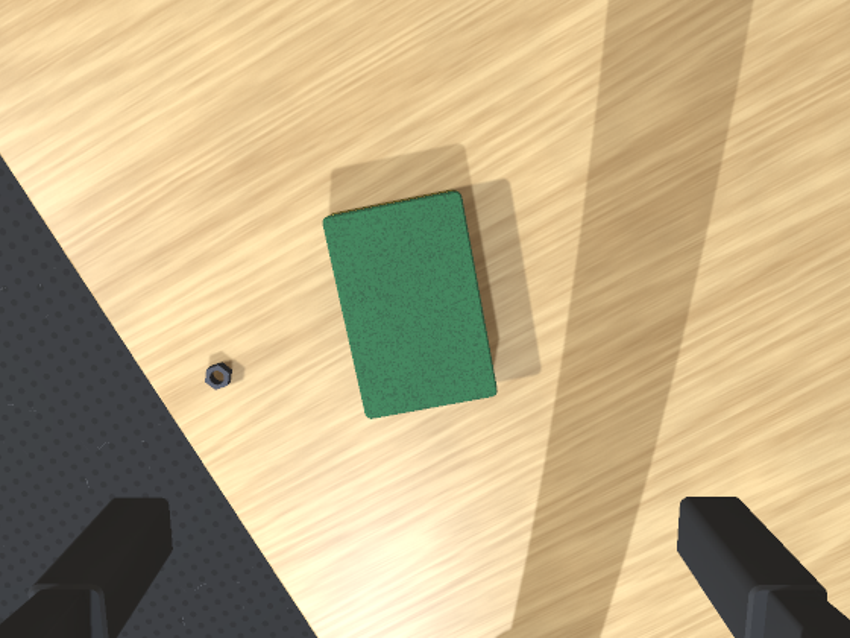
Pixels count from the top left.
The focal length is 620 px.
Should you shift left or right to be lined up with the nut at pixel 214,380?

It's left for the nut at pixel 214,380.

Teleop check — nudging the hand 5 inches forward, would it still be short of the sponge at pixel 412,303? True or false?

True.

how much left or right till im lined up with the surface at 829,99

Best guess: 21 centimetres to the right.

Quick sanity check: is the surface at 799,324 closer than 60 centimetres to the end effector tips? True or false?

True.

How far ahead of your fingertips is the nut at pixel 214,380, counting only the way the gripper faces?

That'd be 23 centimetres.

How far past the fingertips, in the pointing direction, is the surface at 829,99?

23 centimetres or so.

